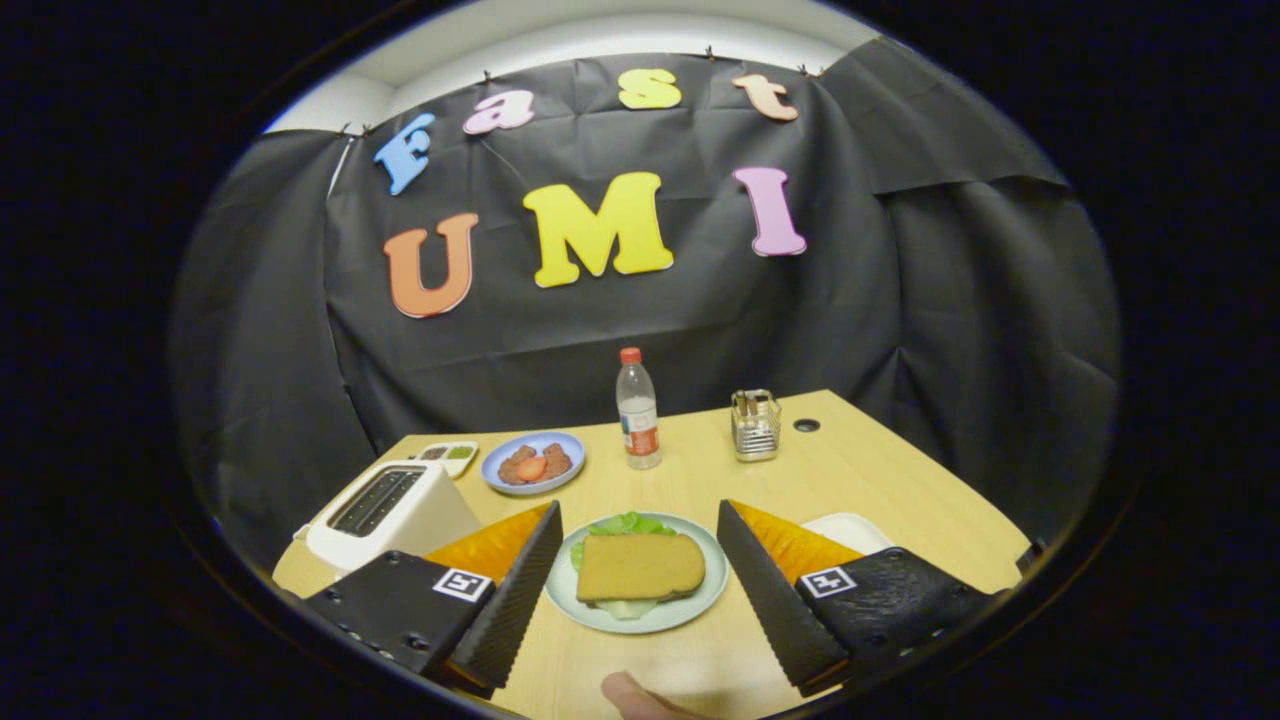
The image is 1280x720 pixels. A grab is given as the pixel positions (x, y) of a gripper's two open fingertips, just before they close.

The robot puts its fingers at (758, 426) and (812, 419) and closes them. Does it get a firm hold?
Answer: No

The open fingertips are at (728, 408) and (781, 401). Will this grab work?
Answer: Yes

